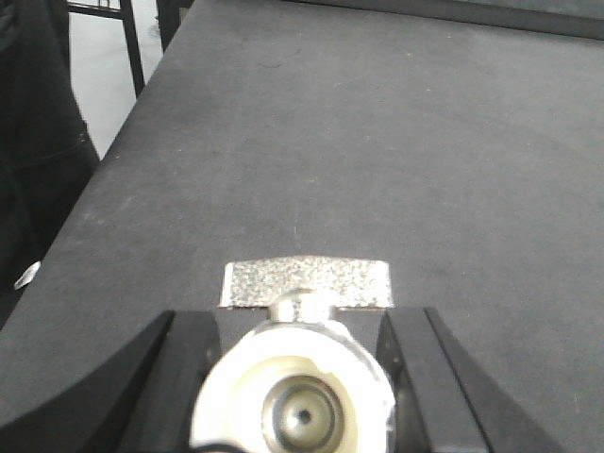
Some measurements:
Question: Report the depth value at point (390,115). No need to be exact.
Answer: 67 cm

Question: Would you say point (358,25) or the valve at (292,391) is farther from the camera?
Answer: point (358,25)

Question: Let me know the depth of point (304,171). No need to be exact.
Answer: 56 cm

Question: Distance from camera: which is greater, point (250,300) or point (317,174)?
Answer: point (317,174)

